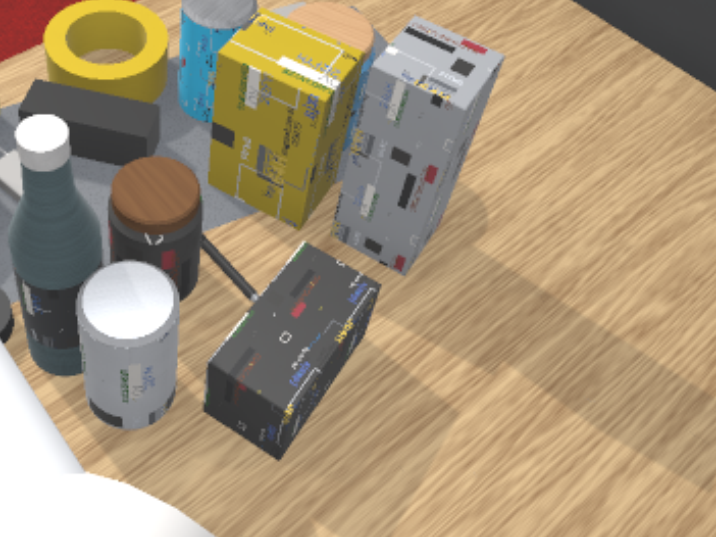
Operator: Find the depth of the bottle at (52, 246). (Unit: inches)
Robot: The bottle at (52, 246) appears at a camera distance of 21.6 inches.
Operator: Which is at a greater distance from the camera, the surface at (286, 348) or the can at (205, 35)?
Robot: Between the surface at (286, 348) and the can at (205, 35), the one lying at greater depth is the can at (205, 35).
Operator: Along the viewing direction, how far away is the surface at (596, 127)? (Unit: inches)
Robot: The surface at (596, 127) has a depth from the camera of 36.3 inches.
Operator: Tell me how far into the scene the surface at (98, 239) sits, measured from the camera. (Unit: inches)
Robot: Measured from the camera, the surface at (98, 239) is 22.7 inches away.
Operator: which is deeper the surface at (313, 317) or the surface at (221, 13)
Robot: Of the pair the surface at (313, 317) and the surface at (221, 13), the one farther out is the surface at (221, 13).
Operator: Which of the surface at (7, 101) and the surface at (362, 137) is the camera farther from?
Robot: As for the surface at (7, 101) and the surface at (362, 137), the farther away is the surface at (7, 101).
Operator: In three-dimensional space, how far apart are the can at (205, 35) and the bottle at (52, 246)? (Unit: inches)
Robot: The vector from the can at (205, 35) to the bottle at (52, 246) has a length of 11.0 inches.
Operator: How much distance lies between the surface at (7, 101) and the surface at (596, 127), point to point? (Unit: inches)
Robot: distance from the surface at (7, 101) to the surface at (596, 127) is roughly 22.3 inches
